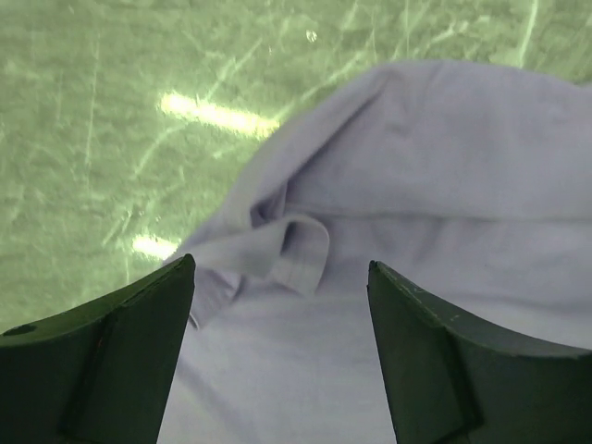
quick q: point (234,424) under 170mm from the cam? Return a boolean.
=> false
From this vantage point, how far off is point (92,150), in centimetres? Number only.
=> 25.5
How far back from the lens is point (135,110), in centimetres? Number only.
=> 25.1
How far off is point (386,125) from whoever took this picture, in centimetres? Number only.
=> 25.6
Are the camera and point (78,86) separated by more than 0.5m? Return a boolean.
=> false
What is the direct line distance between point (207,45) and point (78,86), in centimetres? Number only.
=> 9.4
